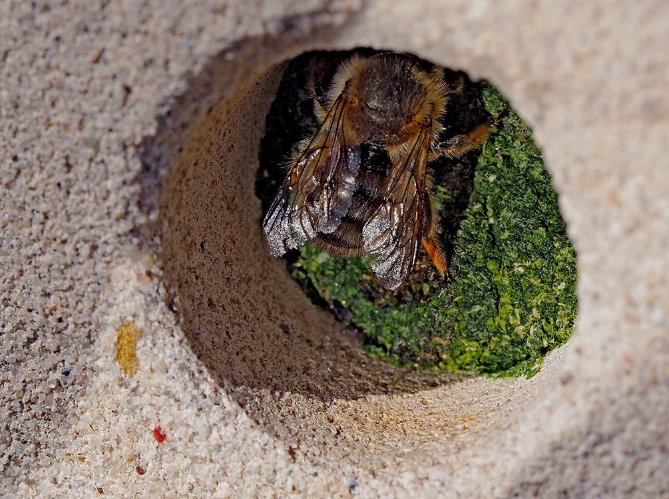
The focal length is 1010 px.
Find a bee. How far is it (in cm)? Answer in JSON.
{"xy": [371, 167], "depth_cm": 6.1}
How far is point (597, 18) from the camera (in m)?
0.04
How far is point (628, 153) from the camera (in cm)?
4.2
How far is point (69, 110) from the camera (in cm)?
4.6
